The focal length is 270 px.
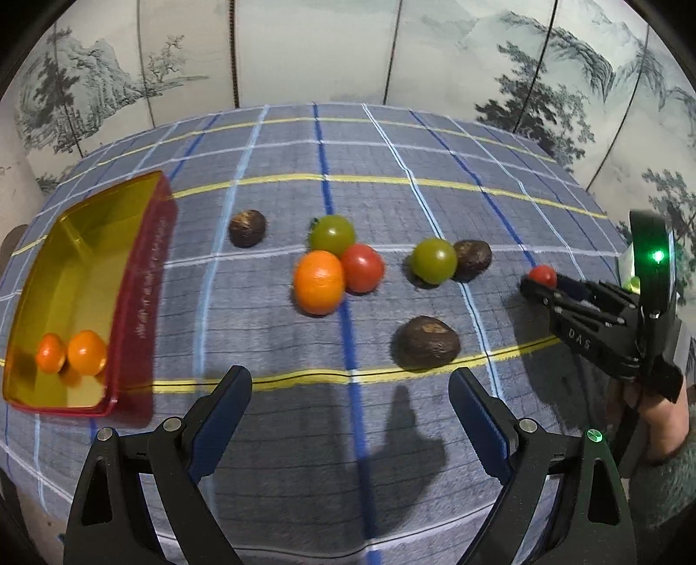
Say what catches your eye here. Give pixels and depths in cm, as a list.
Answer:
- tin (139, 304): 14.6 cm
- brown fruit (429, 343): 15.3 cm

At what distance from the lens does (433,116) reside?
49.1cm

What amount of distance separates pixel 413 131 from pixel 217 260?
1.330 ft

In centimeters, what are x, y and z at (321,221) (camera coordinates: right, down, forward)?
(-2.0, -5.4, 19.5)

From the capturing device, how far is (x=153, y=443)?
54mm

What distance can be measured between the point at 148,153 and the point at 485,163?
0.60m

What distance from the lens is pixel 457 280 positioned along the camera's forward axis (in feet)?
0.71

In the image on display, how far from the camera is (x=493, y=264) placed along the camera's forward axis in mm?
232

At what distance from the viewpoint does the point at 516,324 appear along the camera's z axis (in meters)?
0.20

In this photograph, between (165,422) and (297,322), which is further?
(297,322)

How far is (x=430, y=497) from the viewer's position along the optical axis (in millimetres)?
121

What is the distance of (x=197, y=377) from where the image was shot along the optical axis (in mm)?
151

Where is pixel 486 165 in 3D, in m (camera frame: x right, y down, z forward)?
(0.232, -0.215, 0.366)

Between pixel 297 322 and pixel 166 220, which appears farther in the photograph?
pixel 166 220

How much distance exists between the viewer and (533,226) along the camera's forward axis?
0.28 metres

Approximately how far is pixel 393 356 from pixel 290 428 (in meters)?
0.08

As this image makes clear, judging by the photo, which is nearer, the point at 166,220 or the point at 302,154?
the point at 166,220

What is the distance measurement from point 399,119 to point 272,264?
42.9 cm
